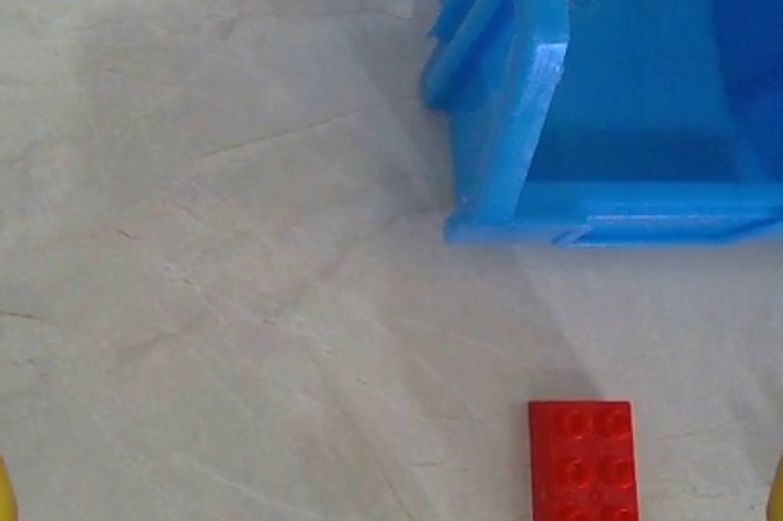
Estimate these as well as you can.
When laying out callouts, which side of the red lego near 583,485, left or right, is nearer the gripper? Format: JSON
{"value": "left"}
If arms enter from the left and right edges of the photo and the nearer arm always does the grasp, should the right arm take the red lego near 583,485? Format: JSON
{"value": "yes"}
